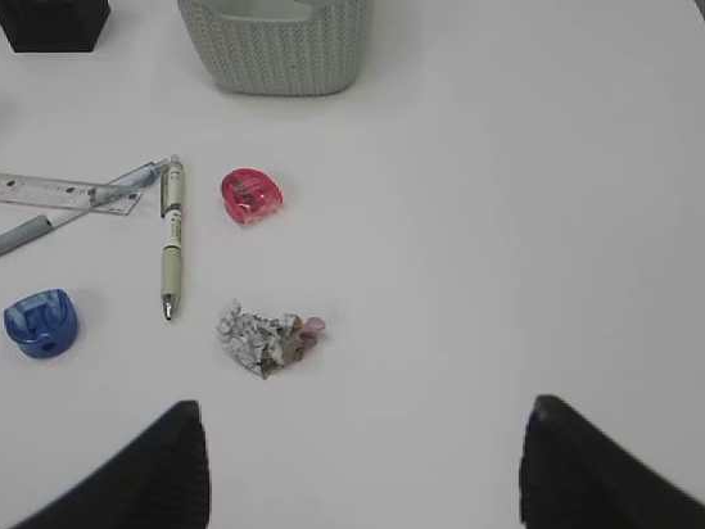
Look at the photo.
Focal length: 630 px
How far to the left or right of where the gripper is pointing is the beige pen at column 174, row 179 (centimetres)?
Approximately 13.1 cm to the left.
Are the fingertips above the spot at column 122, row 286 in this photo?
No.
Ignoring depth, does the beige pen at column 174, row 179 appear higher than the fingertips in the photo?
Yes.
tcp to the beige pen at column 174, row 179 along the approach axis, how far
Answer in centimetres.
The beige pen at column 174, row 179: 35.6 cm.
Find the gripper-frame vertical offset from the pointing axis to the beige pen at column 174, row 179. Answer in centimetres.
It's 4.8 cm down in the gripper's frame.
